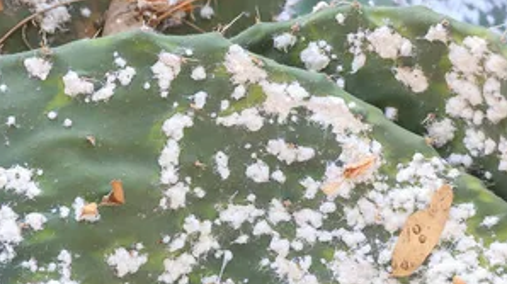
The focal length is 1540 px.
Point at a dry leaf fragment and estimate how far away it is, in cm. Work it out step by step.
Pixel: (422, 233)
Endpoints: (395, 276), (450, 187)
Size in the image = √((450 − 395)² + (276 − 187)²) = 105 px
Actual size ≈ 4.1 cm
Depth = focal length × actual size / size in the image = 1540 × 4.1 / 105 = 60.1 cm
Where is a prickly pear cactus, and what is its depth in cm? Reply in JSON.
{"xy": [210, 259], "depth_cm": 60.5}
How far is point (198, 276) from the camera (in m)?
0.603
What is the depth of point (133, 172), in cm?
59.6
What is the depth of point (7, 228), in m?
0.588
